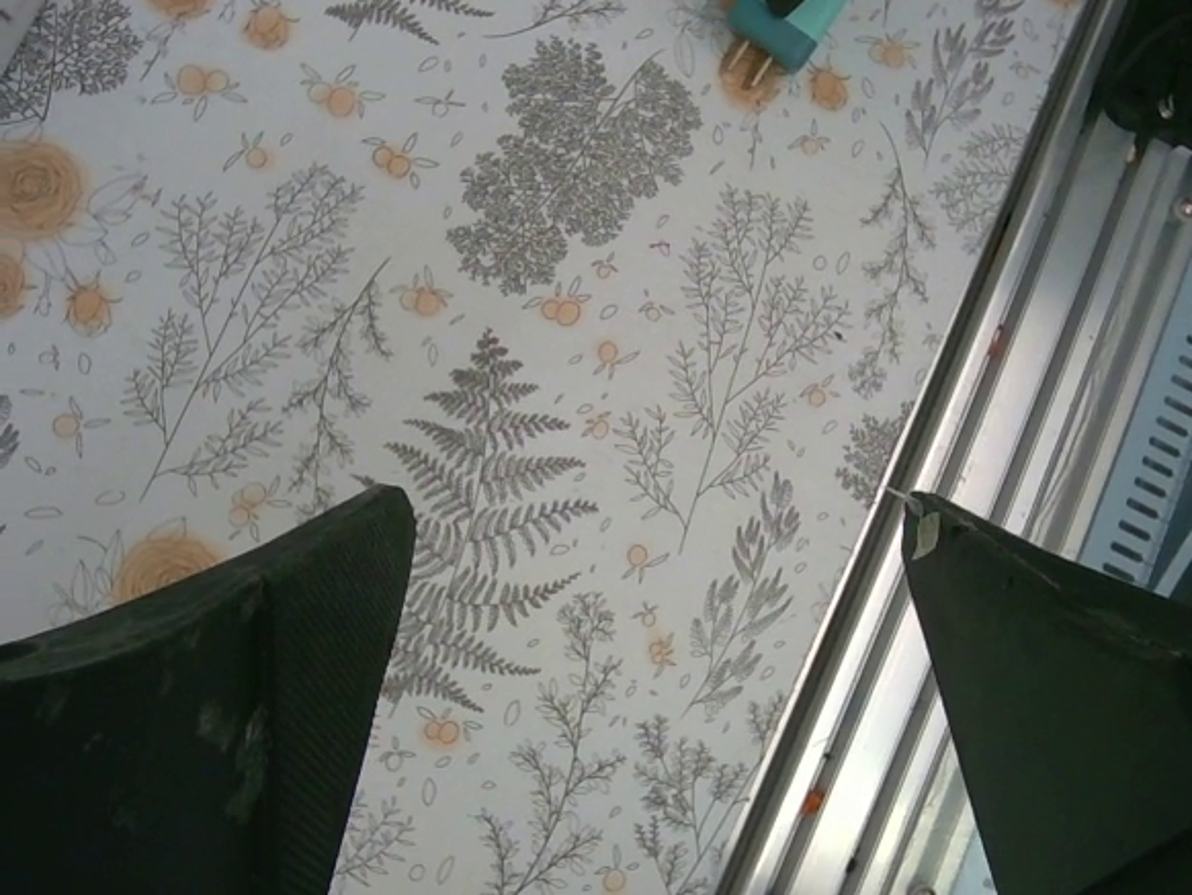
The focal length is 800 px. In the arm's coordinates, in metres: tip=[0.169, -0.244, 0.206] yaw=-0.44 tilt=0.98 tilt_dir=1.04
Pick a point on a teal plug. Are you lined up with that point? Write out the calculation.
Teal plug: at (789, 39)
Going straight down, the gripper lands at: (597, 498)
Gap right in the image ~ 0.082 m
Gap up in the image ~ 0.201 m
Image right, in the arm's axes = (cos(yaw), sin(yaw)) = (cos(-0.44), sin(-0.44)) = (0.905, -0.426)
Image up, in the arm's axes = (-sin(yaw), cos(yaw)) = (0.426, 0.905)
Move = gap right * image right + gap up * image up = 0.082 * (0.905, -0.426) + 0.201 * (0.426, 0.905) = (0.160, 0.147) m
Target = tip + move = (0.169, -0.244) + (0.160, 0.147) = (0.329, -0.097) m
Distance to move = sqrt(0.160**2 + 0.147**2) = 0.217 m
Lined up (within 0.02 m)? 0.217 >= 0.02, so no
